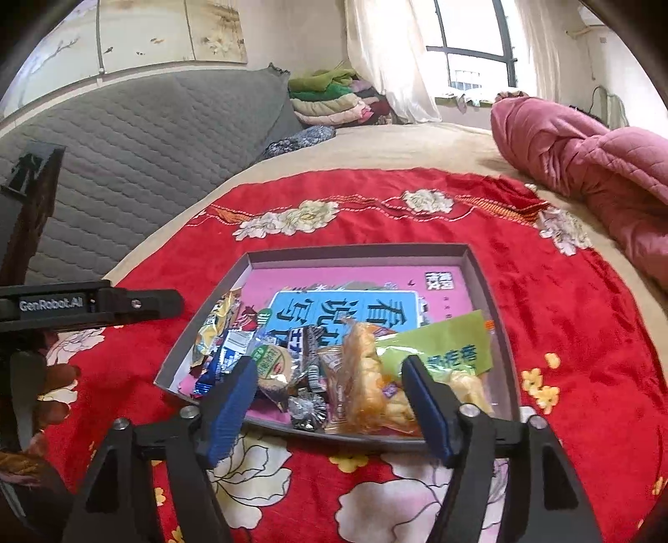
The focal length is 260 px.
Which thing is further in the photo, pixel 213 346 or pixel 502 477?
pixel 213 346

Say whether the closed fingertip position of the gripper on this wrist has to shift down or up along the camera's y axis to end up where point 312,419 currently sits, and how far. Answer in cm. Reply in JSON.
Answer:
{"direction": "down", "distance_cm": 4.5}

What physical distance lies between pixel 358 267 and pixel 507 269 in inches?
7.53

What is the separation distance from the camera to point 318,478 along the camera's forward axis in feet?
0.466

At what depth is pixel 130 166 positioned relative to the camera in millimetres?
515

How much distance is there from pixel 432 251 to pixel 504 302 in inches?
4.16

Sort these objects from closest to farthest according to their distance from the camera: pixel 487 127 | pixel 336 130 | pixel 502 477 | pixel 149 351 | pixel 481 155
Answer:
pixel 502 477
pixel 149 351
pixel 481 155
pixel 336 130
pixel 487 127

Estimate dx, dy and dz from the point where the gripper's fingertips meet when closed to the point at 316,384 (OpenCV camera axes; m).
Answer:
(-0.012, 0.033, 0.058)

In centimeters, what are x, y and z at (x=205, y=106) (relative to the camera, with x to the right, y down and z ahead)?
(-51.8, -76.7, 75.6)

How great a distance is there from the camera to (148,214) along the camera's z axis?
0.598 m

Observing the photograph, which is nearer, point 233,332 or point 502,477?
point 502,477

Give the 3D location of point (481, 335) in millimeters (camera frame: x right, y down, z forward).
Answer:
(101, 29, 150)

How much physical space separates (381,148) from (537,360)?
35.61 inches

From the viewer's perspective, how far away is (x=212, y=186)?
0.844m

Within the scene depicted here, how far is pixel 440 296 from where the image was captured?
257 mm

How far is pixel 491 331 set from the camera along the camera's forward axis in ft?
0.617

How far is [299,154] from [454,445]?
1.104 metres

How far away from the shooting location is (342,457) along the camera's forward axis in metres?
0.152

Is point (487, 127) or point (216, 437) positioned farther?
point (487, 127)

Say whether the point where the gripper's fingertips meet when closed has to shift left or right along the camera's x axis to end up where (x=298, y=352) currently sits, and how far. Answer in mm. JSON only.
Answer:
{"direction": "left", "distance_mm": 28}

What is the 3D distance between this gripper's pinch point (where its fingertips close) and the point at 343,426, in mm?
60

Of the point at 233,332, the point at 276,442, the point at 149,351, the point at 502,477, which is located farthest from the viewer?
the point at 149,351

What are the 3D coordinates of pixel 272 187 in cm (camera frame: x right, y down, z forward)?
(-15.2, -26.8, 60.8)

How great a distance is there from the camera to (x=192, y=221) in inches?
21.27

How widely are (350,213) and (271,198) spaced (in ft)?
0.777

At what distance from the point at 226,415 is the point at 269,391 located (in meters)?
0.102

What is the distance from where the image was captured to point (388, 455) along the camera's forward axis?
0.149 meters
